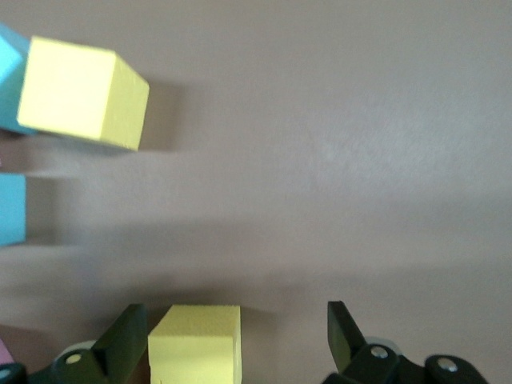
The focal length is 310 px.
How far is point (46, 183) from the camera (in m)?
0.273
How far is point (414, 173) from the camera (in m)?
0.264
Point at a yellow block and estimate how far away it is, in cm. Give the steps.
Pixel: (81, 92)
Opposite edges: (76, 136), (94, 48)
Size in pixels = sqrt((94 - 76)^2 + (136 - 48)^2) = 90 px
True size: about 6.2 cm
Distance from the camera = focal length * true size / size in pixels = 310 * 6.2 / 90 = 21.4 cm
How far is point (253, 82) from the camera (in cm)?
26.8
